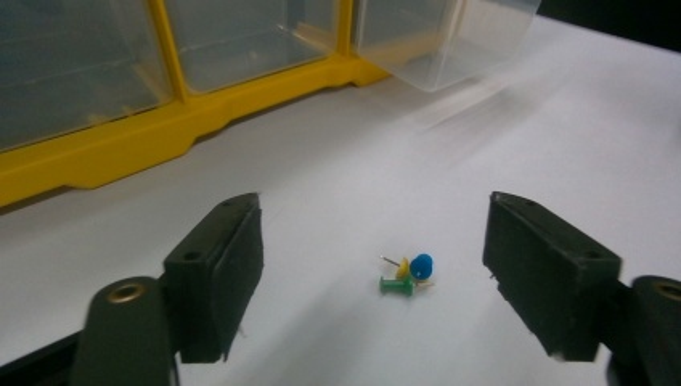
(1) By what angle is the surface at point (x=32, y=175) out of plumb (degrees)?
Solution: ~6 deg.
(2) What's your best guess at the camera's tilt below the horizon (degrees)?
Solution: ~44 deg.
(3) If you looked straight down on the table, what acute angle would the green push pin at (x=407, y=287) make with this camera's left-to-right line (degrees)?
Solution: ~11 deg.
